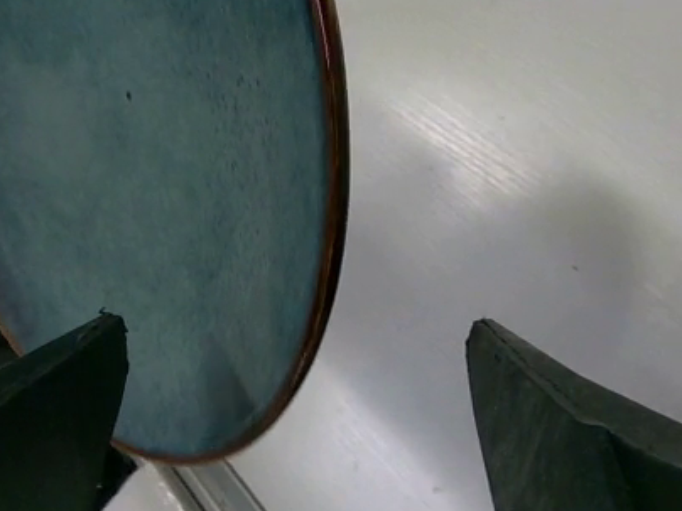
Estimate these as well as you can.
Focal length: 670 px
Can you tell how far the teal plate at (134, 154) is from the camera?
17.6 centimetres
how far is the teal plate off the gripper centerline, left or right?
Left 4.4 centimetres
